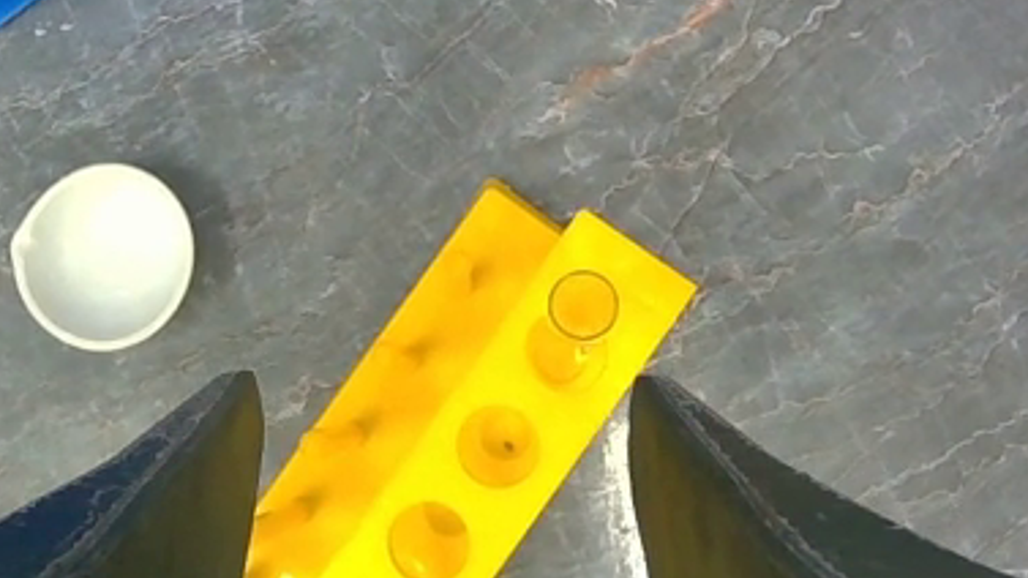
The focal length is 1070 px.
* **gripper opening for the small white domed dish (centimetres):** 6
